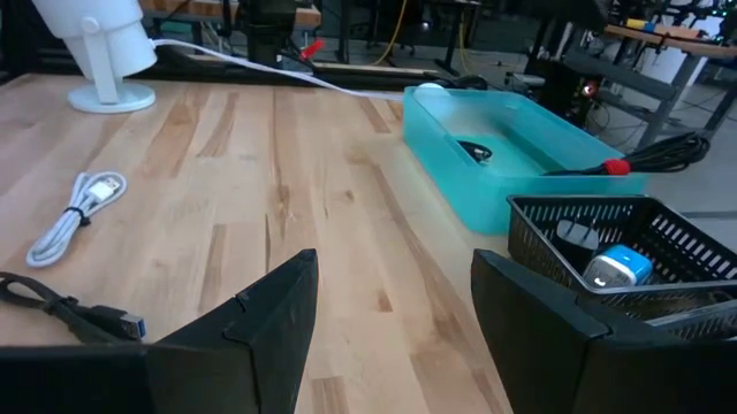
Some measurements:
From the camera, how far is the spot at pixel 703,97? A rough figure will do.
around 3486 millimeters
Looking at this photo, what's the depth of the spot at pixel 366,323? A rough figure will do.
around 256 millimeters
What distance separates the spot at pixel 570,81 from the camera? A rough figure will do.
around 3128 millimeters
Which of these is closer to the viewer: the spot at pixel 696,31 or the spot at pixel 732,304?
the spot at pixel 732,304
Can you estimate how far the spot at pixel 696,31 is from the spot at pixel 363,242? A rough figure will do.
around 3783 millimeters
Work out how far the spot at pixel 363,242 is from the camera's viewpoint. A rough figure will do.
around 327 millimeters
